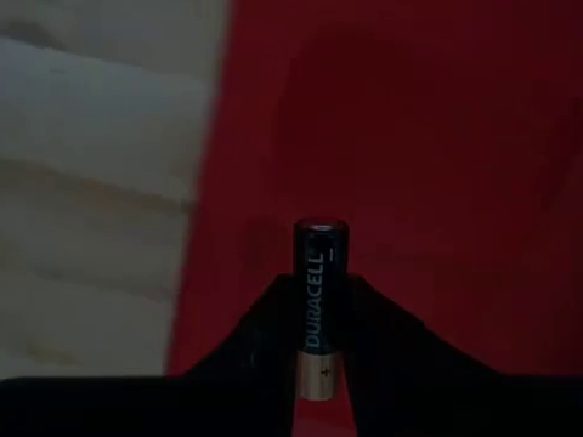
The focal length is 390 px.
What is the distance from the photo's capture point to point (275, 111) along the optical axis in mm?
136

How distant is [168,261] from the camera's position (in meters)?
0.160

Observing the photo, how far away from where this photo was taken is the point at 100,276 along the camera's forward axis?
0.537 ft

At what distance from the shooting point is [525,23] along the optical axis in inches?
4.85

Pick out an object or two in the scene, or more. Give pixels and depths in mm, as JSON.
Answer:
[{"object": "black-and-copper battery", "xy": [320, 262], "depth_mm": 93}, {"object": "red tray", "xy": [437, 158], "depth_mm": 140}]

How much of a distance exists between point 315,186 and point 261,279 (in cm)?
4.5

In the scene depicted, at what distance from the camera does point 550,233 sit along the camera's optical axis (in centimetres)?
14.9

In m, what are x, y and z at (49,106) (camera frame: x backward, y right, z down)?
(-0.138, -0.087, -0.040)

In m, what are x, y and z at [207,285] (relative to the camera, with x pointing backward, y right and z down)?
(-0.163, -0.035, 0.028)

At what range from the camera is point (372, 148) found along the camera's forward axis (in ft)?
0.457

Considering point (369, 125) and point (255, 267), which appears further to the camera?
point (255, 267)

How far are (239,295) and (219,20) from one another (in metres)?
0.104

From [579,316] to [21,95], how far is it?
23.1cm

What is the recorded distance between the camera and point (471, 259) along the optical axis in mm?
154

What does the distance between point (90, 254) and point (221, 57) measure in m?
0.096

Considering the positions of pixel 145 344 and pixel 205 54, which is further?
pixel 145 344

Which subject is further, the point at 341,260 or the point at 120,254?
the point at 120,254

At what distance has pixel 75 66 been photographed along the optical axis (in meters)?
0.133
